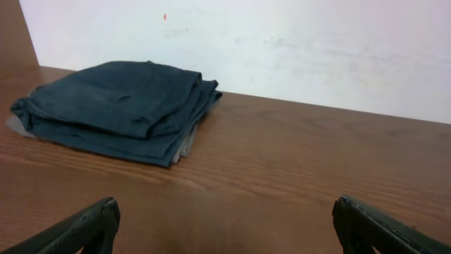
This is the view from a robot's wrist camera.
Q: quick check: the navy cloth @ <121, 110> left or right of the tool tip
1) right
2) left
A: 2)
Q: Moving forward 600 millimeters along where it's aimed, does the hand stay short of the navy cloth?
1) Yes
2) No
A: 2)
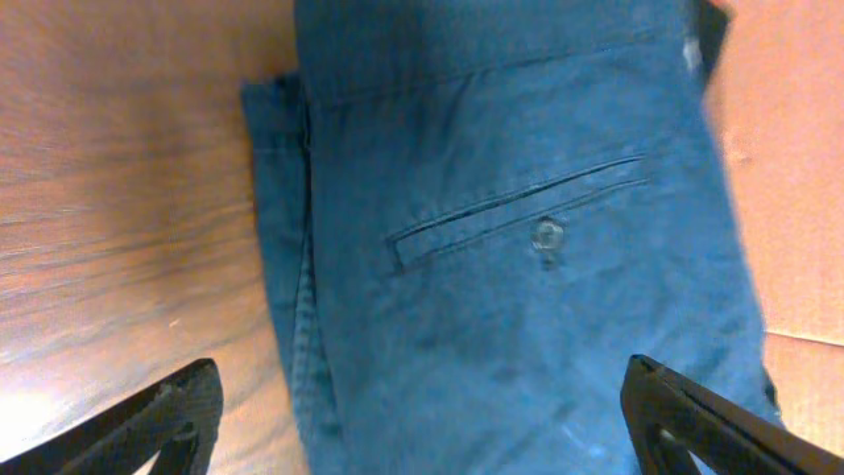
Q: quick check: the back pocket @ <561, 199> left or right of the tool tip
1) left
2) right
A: 2)
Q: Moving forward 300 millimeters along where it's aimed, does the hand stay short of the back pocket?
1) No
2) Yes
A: 1)
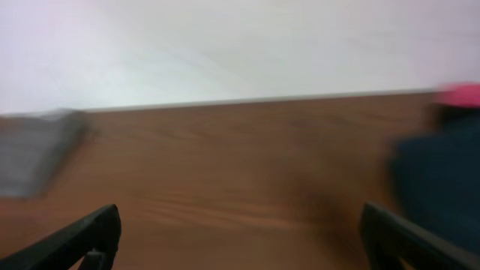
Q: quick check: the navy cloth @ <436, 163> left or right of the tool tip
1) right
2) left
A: 1)
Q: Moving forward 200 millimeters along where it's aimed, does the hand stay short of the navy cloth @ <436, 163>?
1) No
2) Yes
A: 2)
